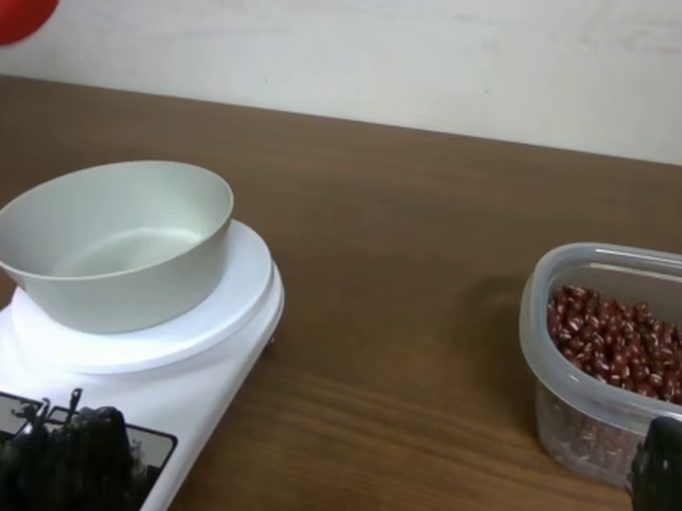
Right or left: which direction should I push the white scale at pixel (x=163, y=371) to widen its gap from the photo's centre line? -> left
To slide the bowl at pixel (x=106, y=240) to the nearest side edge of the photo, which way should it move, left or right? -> left
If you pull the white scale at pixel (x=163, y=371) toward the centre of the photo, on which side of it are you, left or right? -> right
